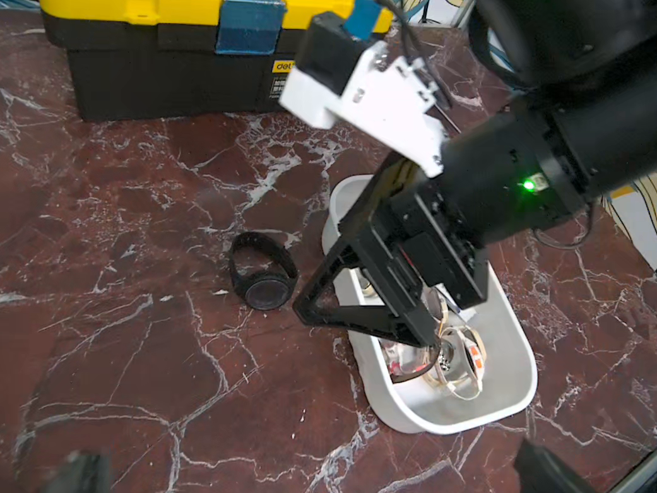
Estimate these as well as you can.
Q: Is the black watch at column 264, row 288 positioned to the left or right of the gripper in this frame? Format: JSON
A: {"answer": "left"}
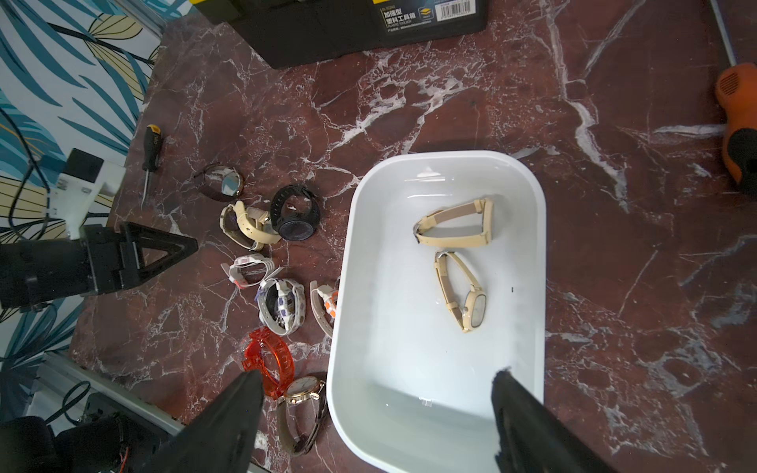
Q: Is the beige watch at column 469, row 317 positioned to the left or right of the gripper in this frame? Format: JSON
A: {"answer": "right"}
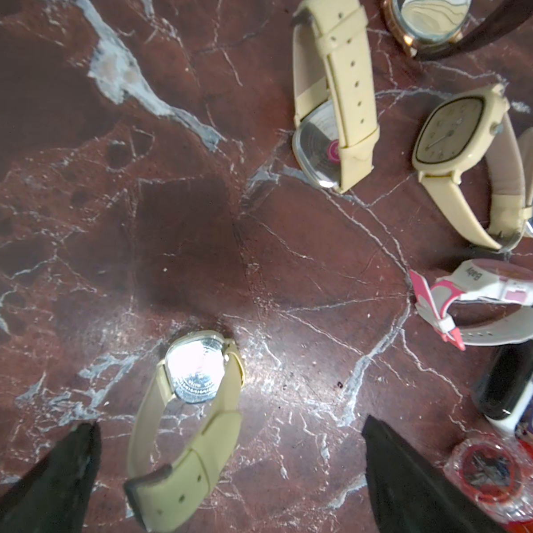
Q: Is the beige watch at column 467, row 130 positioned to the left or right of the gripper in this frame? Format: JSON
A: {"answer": "right"}
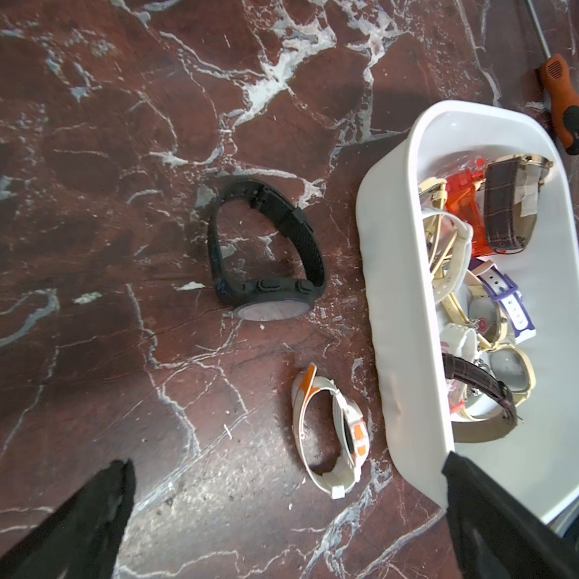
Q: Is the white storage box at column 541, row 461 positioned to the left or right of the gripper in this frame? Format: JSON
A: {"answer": "right"}
